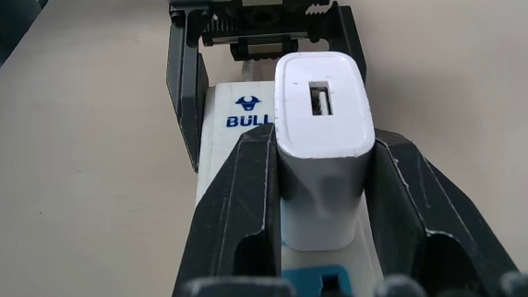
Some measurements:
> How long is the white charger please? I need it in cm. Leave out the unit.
5.8
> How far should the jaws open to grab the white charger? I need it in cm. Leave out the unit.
2.1
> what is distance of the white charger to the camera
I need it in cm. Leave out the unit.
8.7
